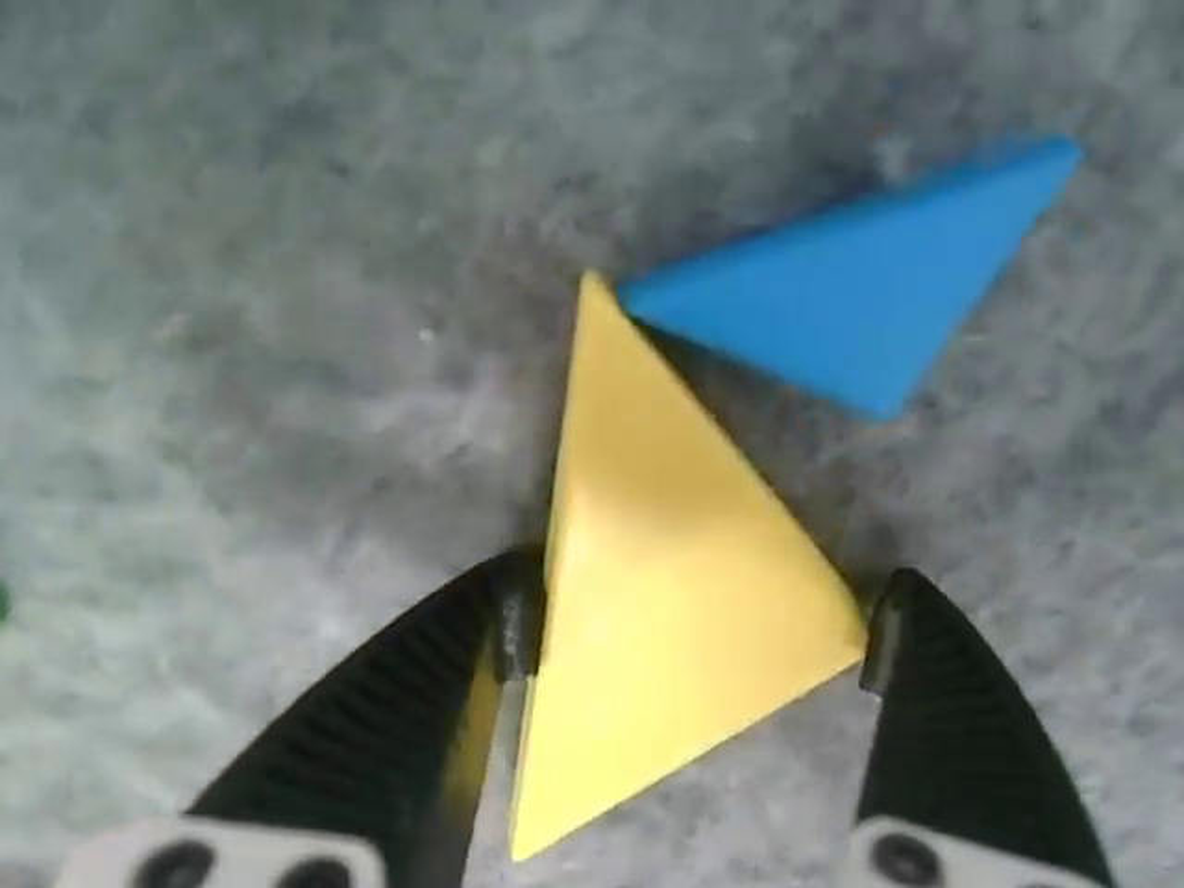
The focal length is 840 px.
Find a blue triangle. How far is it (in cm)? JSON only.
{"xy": [861, 278], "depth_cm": 8.8}
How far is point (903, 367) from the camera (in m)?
0.094
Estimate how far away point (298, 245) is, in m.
0.093
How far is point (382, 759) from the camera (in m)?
0.085
